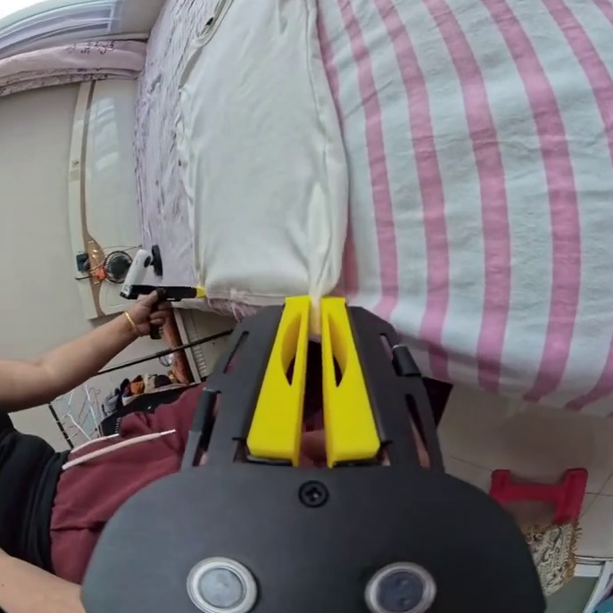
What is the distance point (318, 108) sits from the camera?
0.562 ft

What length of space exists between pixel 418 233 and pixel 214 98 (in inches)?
17.63

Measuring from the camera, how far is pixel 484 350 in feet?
0.41

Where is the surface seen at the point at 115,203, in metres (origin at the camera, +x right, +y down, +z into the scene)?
(-1.489, -0.778, 1.505)

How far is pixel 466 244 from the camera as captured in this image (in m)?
0.12

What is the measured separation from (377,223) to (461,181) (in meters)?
0.07

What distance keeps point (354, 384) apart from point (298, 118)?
23.7 centimetres

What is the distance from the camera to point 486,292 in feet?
0.39

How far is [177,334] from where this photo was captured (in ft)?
4.71

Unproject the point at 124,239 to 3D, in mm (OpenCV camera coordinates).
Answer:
(-1394, -498, 1572)

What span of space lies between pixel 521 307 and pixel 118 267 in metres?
1.70

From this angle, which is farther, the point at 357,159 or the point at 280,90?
the point at 280,90

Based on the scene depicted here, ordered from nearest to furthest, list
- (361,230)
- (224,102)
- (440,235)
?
1. (440,235)
2. (361,230)
3. (224,102)

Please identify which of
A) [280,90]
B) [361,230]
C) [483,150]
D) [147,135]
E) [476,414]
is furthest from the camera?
[147,135]

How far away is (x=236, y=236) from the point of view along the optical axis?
361 mm

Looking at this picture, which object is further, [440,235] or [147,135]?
[147,135]

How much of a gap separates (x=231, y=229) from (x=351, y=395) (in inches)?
14.17

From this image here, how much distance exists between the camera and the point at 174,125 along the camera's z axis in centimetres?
60.9

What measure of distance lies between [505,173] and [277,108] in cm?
23.7

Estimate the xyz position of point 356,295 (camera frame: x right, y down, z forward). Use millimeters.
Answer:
(40, -9, 196)

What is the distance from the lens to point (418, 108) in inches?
4.63

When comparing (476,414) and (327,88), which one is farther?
(476,414)

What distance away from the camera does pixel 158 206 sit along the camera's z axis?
3.383ft
